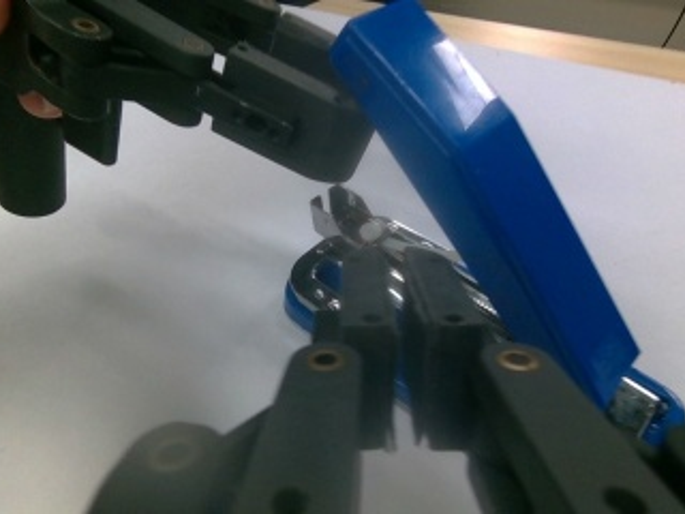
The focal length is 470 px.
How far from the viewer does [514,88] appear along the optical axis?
292 mm

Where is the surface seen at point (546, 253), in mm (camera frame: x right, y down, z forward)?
(47, -1, 105)

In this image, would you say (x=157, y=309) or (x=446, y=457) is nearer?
(x=446, y=457)

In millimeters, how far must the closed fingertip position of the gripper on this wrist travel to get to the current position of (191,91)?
67

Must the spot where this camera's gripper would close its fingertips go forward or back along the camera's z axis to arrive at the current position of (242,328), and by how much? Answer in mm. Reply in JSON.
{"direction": "forward", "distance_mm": 71}

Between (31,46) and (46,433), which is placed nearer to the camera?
(31,46)

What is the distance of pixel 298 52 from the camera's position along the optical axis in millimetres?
140

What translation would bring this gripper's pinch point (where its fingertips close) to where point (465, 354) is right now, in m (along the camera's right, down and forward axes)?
(0.009, 0.009, -0.039)

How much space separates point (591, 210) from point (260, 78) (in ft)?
0.53

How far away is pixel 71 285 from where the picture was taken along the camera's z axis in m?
0.21

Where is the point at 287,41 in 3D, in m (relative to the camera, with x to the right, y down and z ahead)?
(-0.016, -0.065, 0.139)

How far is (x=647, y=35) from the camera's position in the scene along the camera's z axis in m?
1.16

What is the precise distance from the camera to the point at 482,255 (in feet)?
0.35

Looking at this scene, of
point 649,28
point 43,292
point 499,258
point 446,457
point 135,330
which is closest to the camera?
point 499,258

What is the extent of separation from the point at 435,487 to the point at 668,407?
0.07 metres

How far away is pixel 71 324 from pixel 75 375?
2.8 centimetres

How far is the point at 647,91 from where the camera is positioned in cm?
27.0

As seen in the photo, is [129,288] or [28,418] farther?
[129,288]

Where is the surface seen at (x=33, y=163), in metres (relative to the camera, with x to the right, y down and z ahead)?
(-0.113, -0.034, 0.170)

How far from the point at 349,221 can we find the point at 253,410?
0.07 metres

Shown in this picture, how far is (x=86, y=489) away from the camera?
0.476 ft

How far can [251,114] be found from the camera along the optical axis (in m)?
0.12

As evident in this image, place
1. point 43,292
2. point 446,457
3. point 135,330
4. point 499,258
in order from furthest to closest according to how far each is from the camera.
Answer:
point 43,292 > point 135,330 > point 446,457 > point 499,258

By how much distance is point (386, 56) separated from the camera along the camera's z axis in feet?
0.34

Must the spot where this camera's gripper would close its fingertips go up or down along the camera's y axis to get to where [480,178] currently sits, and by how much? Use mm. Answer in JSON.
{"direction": "up", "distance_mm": 23}

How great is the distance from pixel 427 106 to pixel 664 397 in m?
0.10

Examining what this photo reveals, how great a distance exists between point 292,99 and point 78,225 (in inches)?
7.22
